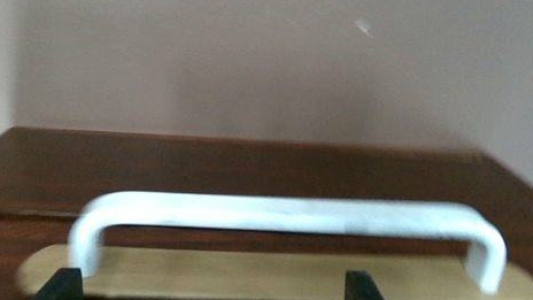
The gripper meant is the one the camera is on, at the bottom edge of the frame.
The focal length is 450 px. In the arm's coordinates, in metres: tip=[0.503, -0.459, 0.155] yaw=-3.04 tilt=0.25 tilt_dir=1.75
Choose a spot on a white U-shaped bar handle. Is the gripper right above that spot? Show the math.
White U-shaped bar handle: pixel (288, 218)
Going straight down, the gripper lands at: (214, 263)
Error right in the picture ≈ 0.028 m
Error up in the picture ≈ 0.026 m
Picture right, in the arm's axes = (cos(yaw), sin(yaw)) = (cos(-3.04), sin(-3.04)) = (-0.995, -0.101)
Picture up, in the arm's axes = (-sin(yaw), cos(yaw)) = (0.101, -0.995)
Move = error right * picture right + error up * picture up = 0.028 * (-0.995, -0.101) + 0.026 * (0.101, -0.995) = (-0.025, -0.029) m
Target = tip + move = (0.503, -0.459) + (-0.025, -0.029) = (0.478, -0.488) m
Length of the move = sqrt((-0.025)^2 + (-0.029)^2) = 0.038 m
Lined up (within 0.02 m)? 0.038 >= 0.02, so no
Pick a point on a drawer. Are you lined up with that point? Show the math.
Drawer: pixel (273, 276)
Going straight down, the gripper lands at: (214, 263)
Error right in the picture ≈ 0.024 m
Error up in the picture ≈ -0.004 m
Picture right, in the arm's axes = (cos(yaw), sin(yaw)) = (cos(-3.04), sin(-3.04)) = (-0.995, -0.101)
Picture up, in the arm's axes = (-sin(yaw), cos(yaw)) = (0.101, -0.995)
Move = error right * picture right + error up * picture up = 0.024 * (-0.995, -0.101) + (-0.004) * (0.101, -0.995) = (-0.024, 0.002) m
Target = tip + move = (0.503, -0.459) + (-0.024, 0.002) = (0.479, -0.457) m
Length of the move = sqrt((-0.024)^2 + 0.002^2) = 0.024 m
Lined up (within 0.02 m)? 0.024 >= 0.02, so no
